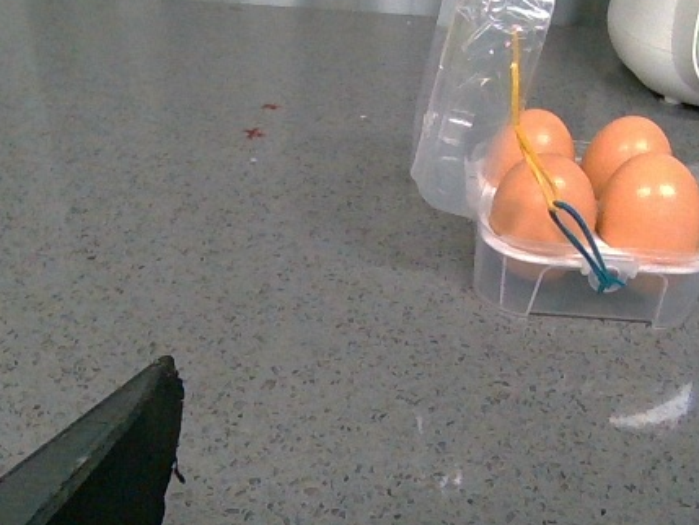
Which side edge, left or right, could the open-lidded box at column 522, row 268 reach only after the longer sideways trip?
left
If the gripper moved a little to the left in this view, would it get closer to the egg at column 652, row 201?
no
